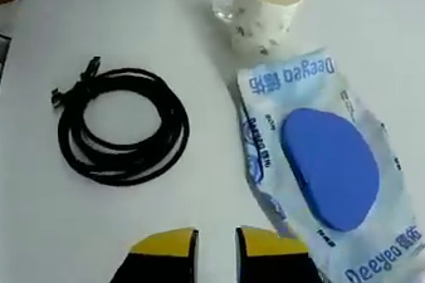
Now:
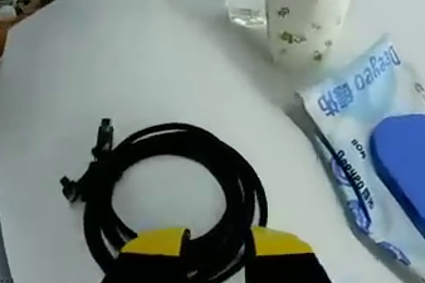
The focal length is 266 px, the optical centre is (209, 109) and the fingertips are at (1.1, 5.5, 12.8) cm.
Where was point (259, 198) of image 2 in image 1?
[184, 132]
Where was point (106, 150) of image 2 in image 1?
[90, 76]
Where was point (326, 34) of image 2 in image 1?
[269, 34]
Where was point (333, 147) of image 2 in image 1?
[249, 114]
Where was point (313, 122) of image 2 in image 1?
[240, 93]
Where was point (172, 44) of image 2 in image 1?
[161, 18]
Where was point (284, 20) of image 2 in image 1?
[240, 18]
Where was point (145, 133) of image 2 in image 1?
[119, 72]
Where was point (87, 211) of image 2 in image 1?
[63, 115]
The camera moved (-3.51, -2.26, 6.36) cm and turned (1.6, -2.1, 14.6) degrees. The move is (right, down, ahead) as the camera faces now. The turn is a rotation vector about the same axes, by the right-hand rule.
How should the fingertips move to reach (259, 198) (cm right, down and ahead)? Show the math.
In image 1: (184, 132)
Lens distortion: small
Corrected for the turn = (184, 132) rotated by (-1.6, 2.1, -14.6) degrees = (201, 144)
Disparity in x = 201 - 259 = -58 px
Pixels from centre = 201 - 209 = -8 px
Depth = (focal length × move right - pixels from centre × move ahead) / disparity = (266 × (-3.51) - (-8) × 6.36) / (-58) = (-933.66 - (-50.88)) / (-58) = -882.78 / (-58) = 15.2 cm
Right of the camera ≈ 3.0 cm
Down from the camera ≈ 5.4 cm
Offset = (right, down, depth) - fingertips = (3.0, 5.4, 15.2) - (1.1, 5.5, 12.8) = (1.9, -0.1, 2.4) cm
Would the fingertips close on that exact spot? no
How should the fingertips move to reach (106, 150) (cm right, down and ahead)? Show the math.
In image 1: (90, 76)
Lens distortion: large, but it mostly cancels out here
Corrected for the turn = (90, 76) rotated by (-1.6, 2.1, -14.6) degrees = (98, 113)
Disparity in y = 113 - 150 = -37 px
Pixels from centre = 113 - 109 = 4 px
Depth = (focal length × move down - pixels from centre × move ahead) / disparity = (266 × (-2.26) - 4 × 6.36) / (-37) = (-601.16 - 25.44) / (-37) = -626.6 / (-37) = 16.9 cm
Right of the camera ≈ -7.0 cm
Down from the camera ≈ 2.8 cm
Offset = (right, down, depth) - fingertips = (-7.0, 2.8, 16.9) - (1.1, 5.5, 12.8) = (-8.1, -2.7, 4.1) cm
Would the fingertips close on that exact spot? no
